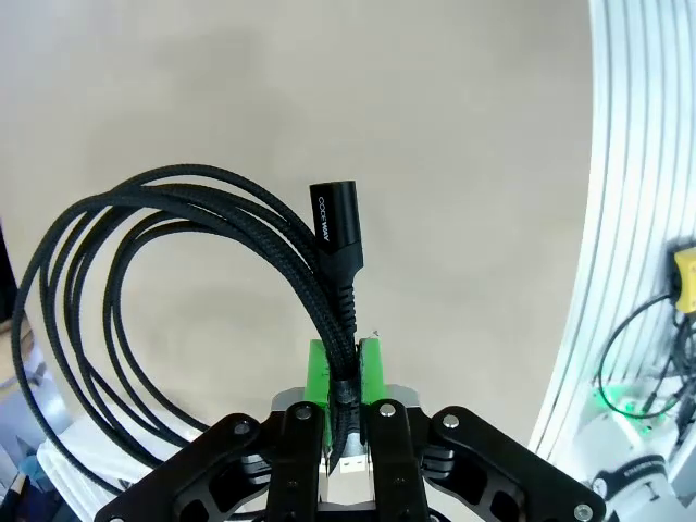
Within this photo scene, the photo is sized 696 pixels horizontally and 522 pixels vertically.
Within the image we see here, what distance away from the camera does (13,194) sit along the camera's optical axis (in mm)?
313

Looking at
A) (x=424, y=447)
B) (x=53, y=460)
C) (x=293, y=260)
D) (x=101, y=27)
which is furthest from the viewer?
(x=53, y=460)

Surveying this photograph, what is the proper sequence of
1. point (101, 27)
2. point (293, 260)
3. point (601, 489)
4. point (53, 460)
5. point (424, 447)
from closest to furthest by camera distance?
point (424, 447), point (293, 260), point (101, 27), point (53, 460), point (601, 489)

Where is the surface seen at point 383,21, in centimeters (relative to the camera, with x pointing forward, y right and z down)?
(23.9, 2.6, -17.4)

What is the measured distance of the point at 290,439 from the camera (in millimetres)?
94

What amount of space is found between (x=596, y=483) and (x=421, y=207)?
515 millimetres

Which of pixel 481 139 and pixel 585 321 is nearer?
pixel 481 139

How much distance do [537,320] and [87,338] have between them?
0.462 meters

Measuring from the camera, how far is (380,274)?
1.019ft

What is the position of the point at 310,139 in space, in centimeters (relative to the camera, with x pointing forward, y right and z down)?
(27.6, -2.6, -9.3)

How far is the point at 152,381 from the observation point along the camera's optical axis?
1.247ft

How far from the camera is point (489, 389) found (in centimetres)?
34.5

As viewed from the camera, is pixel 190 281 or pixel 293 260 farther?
pixel 190 281

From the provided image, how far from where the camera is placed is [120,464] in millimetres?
290

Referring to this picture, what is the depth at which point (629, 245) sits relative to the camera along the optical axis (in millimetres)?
423

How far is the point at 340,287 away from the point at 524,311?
237mm

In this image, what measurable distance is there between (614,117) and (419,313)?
34.0 centimetres

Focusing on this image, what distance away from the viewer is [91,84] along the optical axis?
0.268 m

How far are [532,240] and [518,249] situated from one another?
0.014 meters

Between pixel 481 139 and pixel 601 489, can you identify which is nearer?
pixel 481 139

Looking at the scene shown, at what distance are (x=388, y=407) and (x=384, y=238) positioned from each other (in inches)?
7.98

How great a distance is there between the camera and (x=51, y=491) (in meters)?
2.180

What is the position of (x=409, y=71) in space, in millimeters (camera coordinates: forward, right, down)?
(252, 44, -138)
